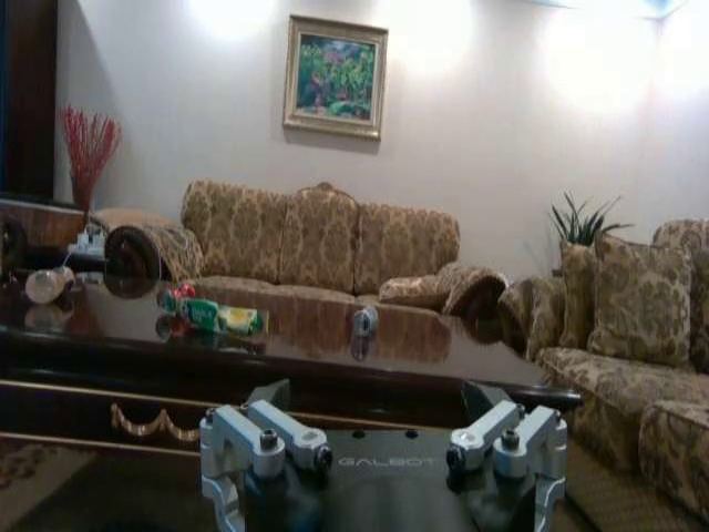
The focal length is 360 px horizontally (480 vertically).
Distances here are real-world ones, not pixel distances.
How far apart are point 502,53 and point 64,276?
3.046m

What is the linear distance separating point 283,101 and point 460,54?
1.450m

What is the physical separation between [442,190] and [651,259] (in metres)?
1.568

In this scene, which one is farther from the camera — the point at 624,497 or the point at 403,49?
the point at 403,49

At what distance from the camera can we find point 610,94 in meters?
2.936

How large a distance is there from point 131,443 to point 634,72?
3.815m

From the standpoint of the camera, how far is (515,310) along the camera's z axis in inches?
70.57

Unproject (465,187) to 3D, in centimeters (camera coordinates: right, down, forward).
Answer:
(86.8, -50.8, 291.9)

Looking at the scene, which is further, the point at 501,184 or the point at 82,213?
the point at 501,184

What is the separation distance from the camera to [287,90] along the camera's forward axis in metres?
2.848

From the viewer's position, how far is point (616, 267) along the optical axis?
152.5 centimetres

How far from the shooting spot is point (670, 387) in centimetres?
118.8

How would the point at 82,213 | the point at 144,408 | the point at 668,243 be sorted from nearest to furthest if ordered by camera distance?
the point at 144,408 → the point at 668,243 → the point at 82,213

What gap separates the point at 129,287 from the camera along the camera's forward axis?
1.338 metres

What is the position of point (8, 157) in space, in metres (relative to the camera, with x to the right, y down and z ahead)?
(-2.417, -0.582, 2.462)

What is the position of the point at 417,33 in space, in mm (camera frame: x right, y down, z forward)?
(464, -1422, 2864)

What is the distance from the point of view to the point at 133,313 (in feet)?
3.312

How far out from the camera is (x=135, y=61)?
280.0cm

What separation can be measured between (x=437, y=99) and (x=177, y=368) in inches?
103.08

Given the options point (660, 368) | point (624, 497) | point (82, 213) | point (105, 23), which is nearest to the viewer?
point (624, 497)

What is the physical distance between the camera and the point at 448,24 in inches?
113.00

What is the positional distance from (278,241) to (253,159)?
0.640 metres

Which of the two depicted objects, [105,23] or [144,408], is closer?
[144,408]
